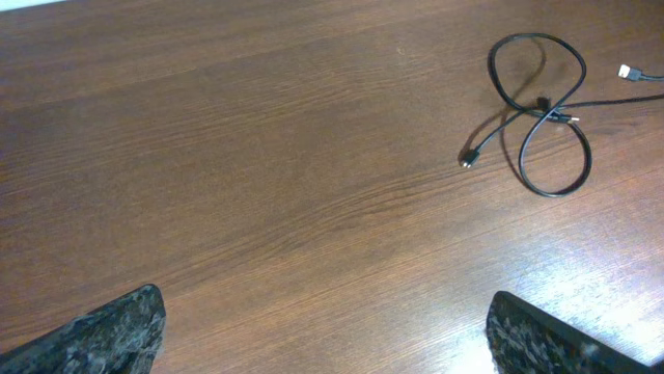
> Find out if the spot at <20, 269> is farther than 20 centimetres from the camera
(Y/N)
Y
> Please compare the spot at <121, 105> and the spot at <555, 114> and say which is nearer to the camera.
the spot at <121, 105>
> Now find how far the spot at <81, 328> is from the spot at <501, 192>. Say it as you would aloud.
fifty centimetres
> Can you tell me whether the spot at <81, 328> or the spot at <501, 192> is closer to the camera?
the spot at <81, 328>
